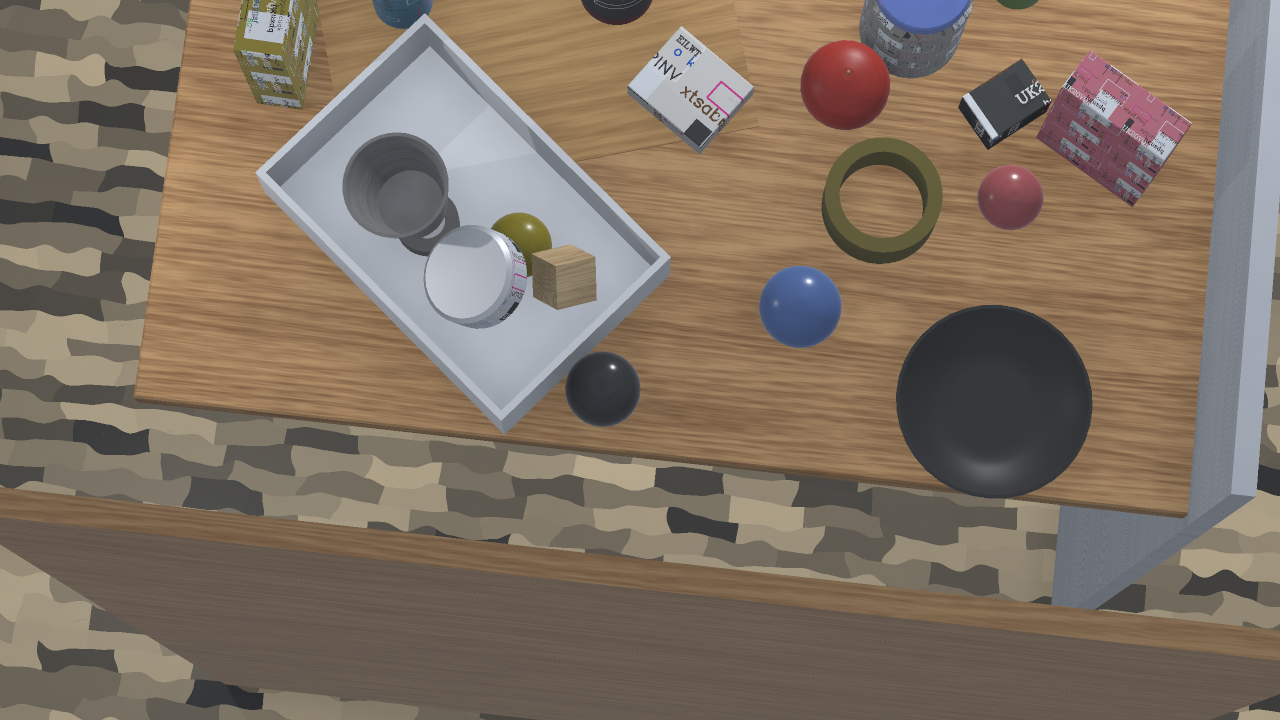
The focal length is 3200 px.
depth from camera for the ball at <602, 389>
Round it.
About 2.7 m.
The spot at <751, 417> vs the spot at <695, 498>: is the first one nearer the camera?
Yes.
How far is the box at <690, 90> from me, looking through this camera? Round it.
About 2.8 m.
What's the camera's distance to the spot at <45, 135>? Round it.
About 3.7 m.
